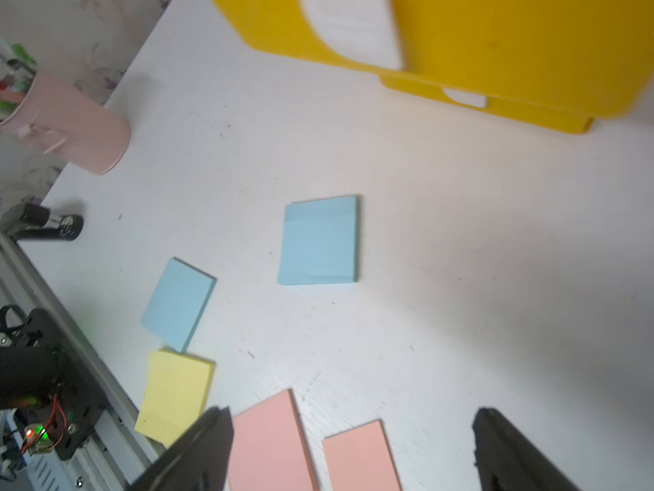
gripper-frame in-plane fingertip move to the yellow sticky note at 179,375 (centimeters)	left: 17 / down: 15
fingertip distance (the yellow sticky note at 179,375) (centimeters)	28
